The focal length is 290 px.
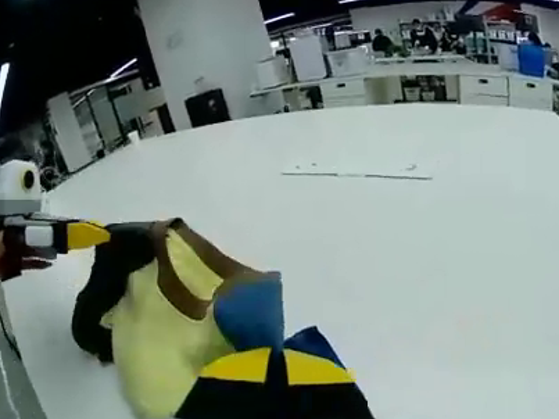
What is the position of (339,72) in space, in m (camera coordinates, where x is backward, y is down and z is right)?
(-2.185, -1.120, 0.495)

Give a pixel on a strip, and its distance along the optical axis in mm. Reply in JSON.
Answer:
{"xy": [394, 178], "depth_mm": 463}

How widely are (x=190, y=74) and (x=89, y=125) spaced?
375.0 centimetres

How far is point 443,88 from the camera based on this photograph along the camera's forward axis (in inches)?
149.17

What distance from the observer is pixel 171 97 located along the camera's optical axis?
117.22 inches

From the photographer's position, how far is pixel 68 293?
368 millimetres

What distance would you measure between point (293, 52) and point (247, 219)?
2246 mm

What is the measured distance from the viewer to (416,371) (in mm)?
180

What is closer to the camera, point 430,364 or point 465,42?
point 430,364

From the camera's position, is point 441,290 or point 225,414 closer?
point 225,414

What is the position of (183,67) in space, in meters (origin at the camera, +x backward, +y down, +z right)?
(-2.714, -1.506, -1.000)

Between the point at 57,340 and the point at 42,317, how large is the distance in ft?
0.294

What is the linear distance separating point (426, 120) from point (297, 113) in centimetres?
54.2

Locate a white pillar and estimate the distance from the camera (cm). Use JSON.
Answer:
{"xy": [201, 31], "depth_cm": 242.7}

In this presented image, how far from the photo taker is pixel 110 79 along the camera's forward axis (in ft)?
16.043

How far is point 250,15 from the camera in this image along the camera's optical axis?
2.757 meters

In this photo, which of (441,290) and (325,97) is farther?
(325,97)

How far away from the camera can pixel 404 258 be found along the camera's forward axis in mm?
293

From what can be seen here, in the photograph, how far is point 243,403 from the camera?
67 mm

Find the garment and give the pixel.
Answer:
(153,328)
